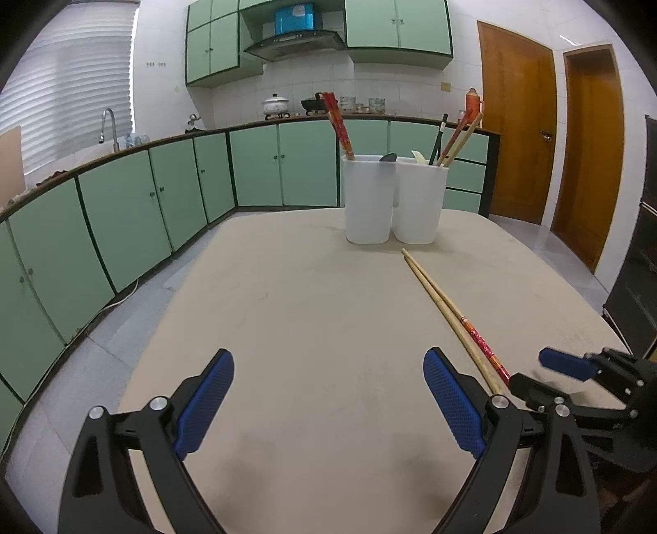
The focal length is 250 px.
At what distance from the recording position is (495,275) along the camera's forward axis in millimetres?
285

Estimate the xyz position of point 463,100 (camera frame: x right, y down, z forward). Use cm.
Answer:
(118.6, -158.2, 155.6)

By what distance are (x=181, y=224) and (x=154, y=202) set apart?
0.950 ft

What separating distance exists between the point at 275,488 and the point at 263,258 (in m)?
0.277

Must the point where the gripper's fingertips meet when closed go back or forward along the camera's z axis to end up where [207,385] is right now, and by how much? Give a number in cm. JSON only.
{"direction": "back", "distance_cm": 5.0}

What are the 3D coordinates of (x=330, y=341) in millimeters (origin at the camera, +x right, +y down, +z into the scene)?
(2, 52, 210)

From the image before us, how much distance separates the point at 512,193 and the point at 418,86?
4.427 feet

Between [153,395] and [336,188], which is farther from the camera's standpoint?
[336,188]

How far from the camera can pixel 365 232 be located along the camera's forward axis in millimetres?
351

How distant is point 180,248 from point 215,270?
1528mm

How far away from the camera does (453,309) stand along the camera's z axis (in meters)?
0.234

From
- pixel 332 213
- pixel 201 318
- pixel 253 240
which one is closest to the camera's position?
pixel 201 318

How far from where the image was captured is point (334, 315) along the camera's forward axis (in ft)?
0.778

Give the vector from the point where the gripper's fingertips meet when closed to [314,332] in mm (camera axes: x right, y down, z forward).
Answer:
(-12, 11, 89)

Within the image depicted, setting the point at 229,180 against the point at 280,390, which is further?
the point at 229,180

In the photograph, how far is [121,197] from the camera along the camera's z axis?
0.935 metres

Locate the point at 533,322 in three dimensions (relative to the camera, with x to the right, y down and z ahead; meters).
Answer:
(0.227, 0.047, 0.208)

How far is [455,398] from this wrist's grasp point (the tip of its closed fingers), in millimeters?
72

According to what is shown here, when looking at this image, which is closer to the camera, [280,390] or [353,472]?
[353,472]

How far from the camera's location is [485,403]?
6.7 centimetres

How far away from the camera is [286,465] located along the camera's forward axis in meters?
0.121

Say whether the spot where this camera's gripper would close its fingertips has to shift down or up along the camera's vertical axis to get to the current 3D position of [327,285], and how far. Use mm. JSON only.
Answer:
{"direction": "up", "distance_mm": 29}

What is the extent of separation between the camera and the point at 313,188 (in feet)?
6.114

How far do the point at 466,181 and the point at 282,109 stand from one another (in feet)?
5.145

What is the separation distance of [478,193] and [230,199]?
200.9cm

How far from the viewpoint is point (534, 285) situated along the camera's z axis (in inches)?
10.38

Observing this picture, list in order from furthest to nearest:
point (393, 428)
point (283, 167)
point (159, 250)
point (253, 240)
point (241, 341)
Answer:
point (283, 167), point (159, 250), point (253, 240), point (241, 341), point (393, 428)
